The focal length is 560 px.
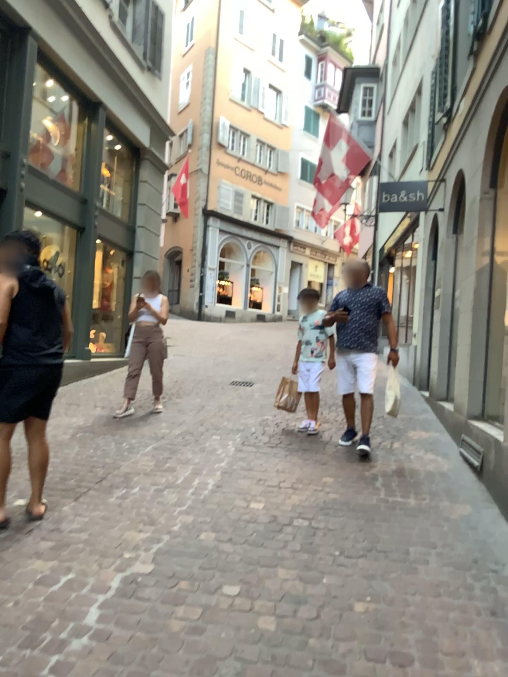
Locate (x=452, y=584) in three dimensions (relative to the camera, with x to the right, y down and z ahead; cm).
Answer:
(92, 117, 260)

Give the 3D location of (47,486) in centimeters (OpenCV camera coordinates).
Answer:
(-133, 101, 363)

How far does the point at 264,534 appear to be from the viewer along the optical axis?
3.06 metres

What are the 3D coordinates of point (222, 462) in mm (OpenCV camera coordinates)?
(-232, 995, 4234)

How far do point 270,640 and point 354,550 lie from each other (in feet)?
2.99

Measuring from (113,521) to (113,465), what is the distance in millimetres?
946

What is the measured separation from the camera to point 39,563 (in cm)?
264

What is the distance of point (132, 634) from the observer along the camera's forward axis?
6.98 feet

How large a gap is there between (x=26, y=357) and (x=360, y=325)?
9.33 ft

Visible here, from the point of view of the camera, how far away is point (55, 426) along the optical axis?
497cm

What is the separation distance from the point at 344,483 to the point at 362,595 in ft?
4.74

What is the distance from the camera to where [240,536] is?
3018 mm

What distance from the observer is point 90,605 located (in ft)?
7.57

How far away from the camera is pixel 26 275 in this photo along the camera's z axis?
10.3ft

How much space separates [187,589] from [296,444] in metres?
2.47

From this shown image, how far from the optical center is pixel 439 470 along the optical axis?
4242 mm

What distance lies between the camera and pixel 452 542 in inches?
120
